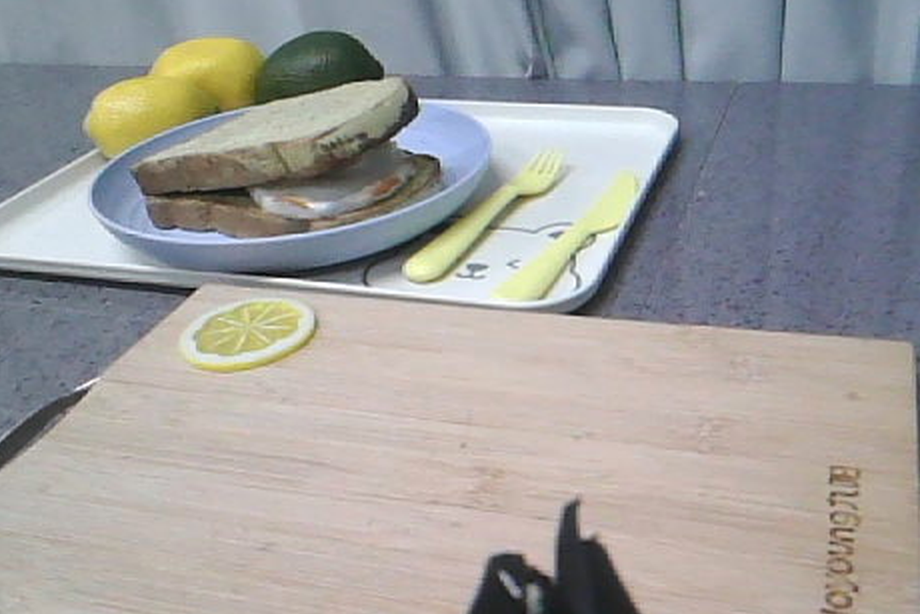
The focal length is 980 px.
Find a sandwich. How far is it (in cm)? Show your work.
Pixel: (305, 163)
Opposite edges: (146, 203), (395, 141)
Size in pixels = √((395 − 146)² + (203 − 141)²) = 257 px
Real size ≈ 13.9 cm
Depth = focal length × real size ÷ size in pixels = 980 × 13.9 ÷ 257 = 53.0 cm
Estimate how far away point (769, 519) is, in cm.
31.8
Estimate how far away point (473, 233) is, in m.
0.529
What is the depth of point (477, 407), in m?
0.383
